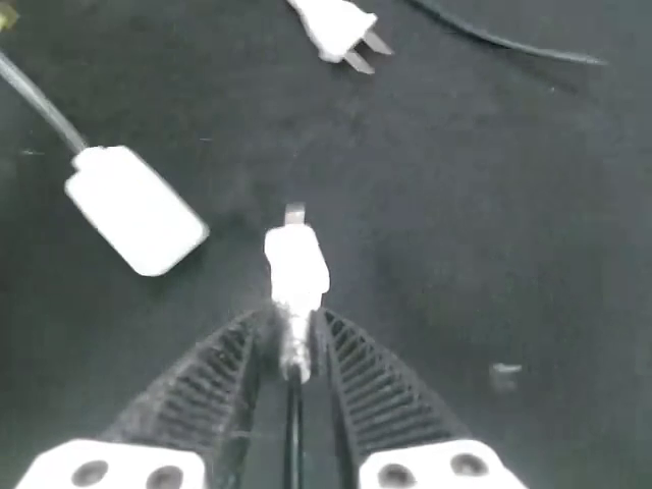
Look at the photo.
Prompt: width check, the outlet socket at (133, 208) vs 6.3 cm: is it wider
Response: no

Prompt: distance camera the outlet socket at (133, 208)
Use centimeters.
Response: 19.3 cm

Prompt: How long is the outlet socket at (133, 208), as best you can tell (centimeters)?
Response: 5.8 cm

